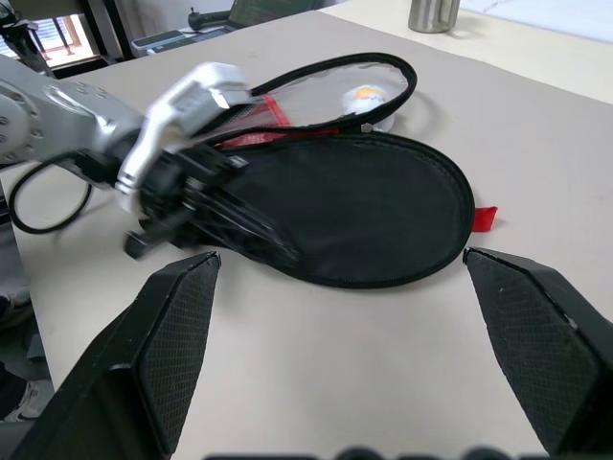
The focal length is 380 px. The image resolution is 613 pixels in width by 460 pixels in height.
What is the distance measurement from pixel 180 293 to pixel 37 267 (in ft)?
0.930

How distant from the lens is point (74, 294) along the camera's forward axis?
275mm

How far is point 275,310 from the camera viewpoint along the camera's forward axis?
25.2 centimetres

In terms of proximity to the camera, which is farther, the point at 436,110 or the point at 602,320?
the point at 436,110

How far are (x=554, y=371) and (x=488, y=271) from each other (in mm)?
30

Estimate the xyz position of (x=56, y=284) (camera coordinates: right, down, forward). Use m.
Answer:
(-0.184, 0.041, 0.282)

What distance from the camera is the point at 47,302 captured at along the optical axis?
0.271 meters

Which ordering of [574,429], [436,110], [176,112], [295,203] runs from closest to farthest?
1. [574,429]
2. [176,112]
3. [295,203]
4. [436,110]

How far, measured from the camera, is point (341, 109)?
439 millimetres

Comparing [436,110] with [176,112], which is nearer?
[176,112]

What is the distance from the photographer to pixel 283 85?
48.4cm

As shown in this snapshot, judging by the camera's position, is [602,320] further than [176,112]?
No

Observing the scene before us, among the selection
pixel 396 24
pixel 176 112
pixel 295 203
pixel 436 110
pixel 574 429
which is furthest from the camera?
pixel 396 24

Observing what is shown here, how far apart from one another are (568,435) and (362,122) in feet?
1.122

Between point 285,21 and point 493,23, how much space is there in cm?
38.0

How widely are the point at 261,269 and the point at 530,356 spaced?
0.708 feet

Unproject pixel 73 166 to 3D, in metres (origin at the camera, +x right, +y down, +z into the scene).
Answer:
(-0.167, -0.047, 0.276)

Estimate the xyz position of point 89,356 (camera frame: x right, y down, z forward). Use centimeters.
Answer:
(-3.4, 2.1, 6.1)

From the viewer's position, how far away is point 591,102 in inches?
17.20

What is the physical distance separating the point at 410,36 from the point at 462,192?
0.443 meters

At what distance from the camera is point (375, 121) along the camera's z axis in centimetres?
38.0

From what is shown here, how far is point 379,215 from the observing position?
0.989 ft

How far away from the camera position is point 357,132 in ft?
1.244
